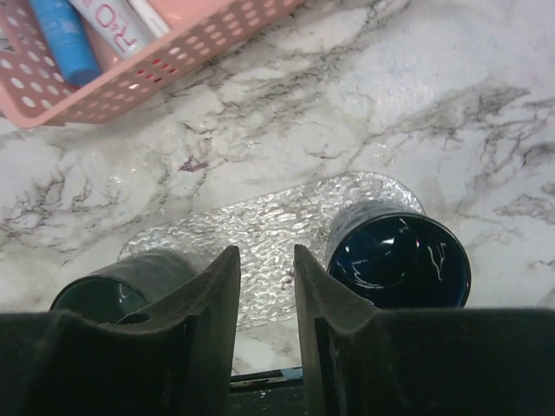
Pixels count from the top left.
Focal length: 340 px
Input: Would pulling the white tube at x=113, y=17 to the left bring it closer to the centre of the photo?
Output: no
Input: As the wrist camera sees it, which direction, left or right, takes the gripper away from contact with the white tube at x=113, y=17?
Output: right
